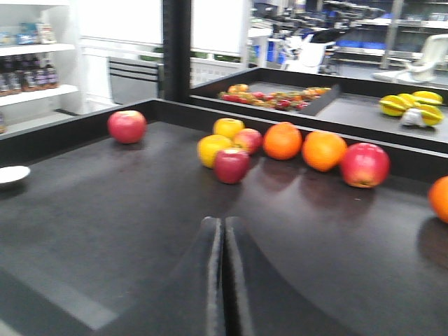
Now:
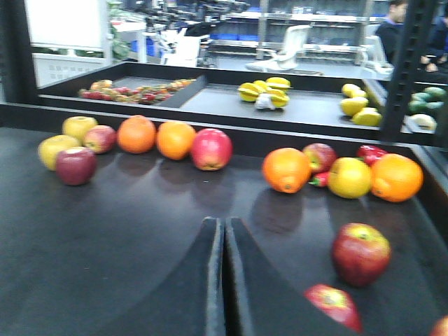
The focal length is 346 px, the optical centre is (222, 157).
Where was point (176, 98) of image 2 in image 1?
[313, 106]
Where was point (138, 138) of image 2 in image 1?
[285, 145]
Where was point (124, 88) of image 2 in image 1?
[259, 93]
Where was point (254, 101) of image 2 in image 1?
[400, 116]
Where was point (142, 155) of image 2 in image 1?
[285, 161]
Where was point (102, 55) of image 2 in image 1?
[239, 60]
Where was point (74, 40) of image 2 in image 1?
[214, 45]
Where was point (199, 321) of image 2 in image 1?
on the gripper
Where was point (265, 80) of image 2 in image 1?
[412, 94]
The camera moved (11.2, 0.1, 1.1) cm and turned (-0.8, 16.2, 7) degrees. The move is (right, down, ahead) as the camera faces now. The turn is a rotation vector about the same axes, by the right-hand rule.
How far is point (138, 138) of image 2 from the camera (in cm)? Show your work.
In image 1: (285, 145)
Lens distortion: small
Without the rotation = (285, 145) rotated by (0.8, -16.2, -7) degrees = (184, 139)
Parallax in x = 184 − 138 = 46 px
Pixels from centre = 184 − 222 = -38 px
Depth = (focal length × move right − pixels from centre × move ahead) / parallax = (346 × 11.2 − (-38) × 1.1) / 46 = (3875.2 − (-41.8)) / 46 = 3917 / 46 = 85.2 cm
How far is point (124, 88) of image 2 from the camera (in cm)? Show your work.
In image 1: (259, 93)
Lens distortion: small
Without the rotation = (259, 93) rotated by (0.8, -16.2, -7) degrees = (152, 89)
Parallax in x = 152 − 124 = 28 px
Pixels from centre = 152 − 222 = -70 px
Depth = (focal length × move right − pixels from centre × move ahead) / parallax = (346 × 11.2 − (-70) × 1.1) / 28 = (3875.2 − (-77)) / 28 = 3952.2 / 28 = 141.2 cm
